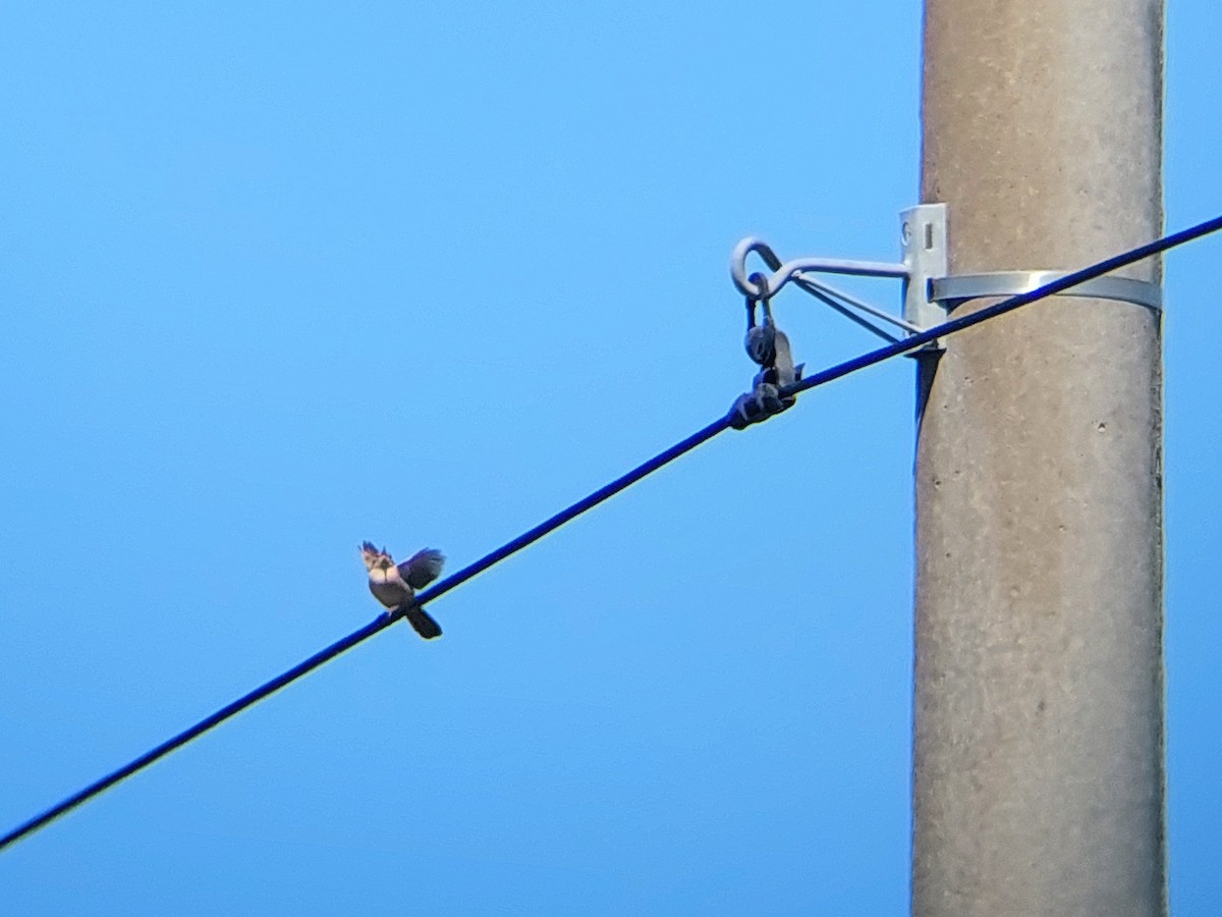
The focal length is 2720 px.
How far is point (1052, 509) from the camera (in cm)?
272.9
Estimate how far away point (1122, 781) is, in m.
2.70
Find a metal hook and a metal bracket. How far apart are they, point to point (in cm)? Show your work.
Metal hook: pixel (798, 267), depth ≈ 287.4 cm
Metal bracket: pixel (921, 277), depth ≈ 285.4 cm
Gap across the image ≈ 12.7 cm
Depth gap = 287.4 - 285.4 = 2.0 cm
Distance = √(gap across the image² + depth gap²) = √(12.7² + 2.0²) = 12.9 cm
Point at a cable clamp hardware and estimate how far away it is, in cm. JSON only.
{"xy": [768, 361], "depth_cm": 290.9}
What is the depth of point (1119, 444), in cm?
273.7
